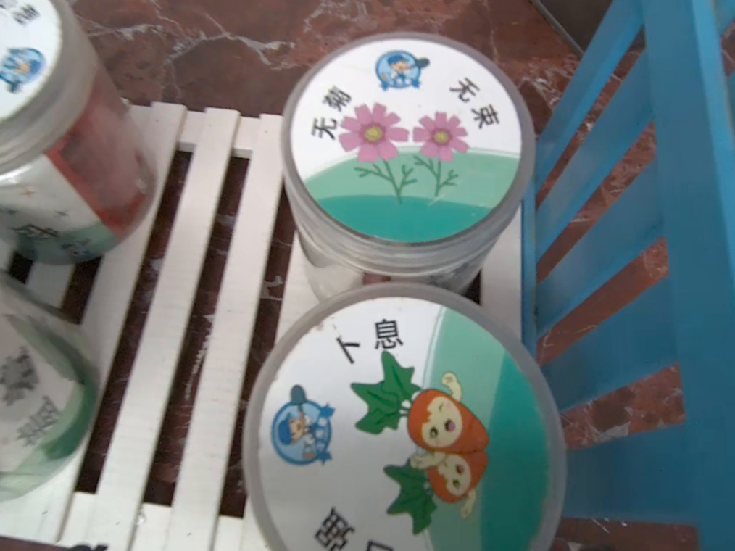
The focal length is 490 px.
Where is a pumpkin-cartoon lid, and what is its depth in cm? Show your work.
Location: (405, 475)
Edges: (256, 513), (555, 408)
Size in the image = √((555 - 256)² + (513 - 408)²) = 317 px
Actual size ≈ 8.2 cm
Distance from the camera = focal length × actual size / size in the image = 490 × 8.2 / 317 = 12.7 cm
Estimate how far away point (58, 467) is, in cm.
20.9
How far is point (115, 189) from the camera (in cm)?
22.4
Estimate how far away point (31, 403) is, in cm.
17.6
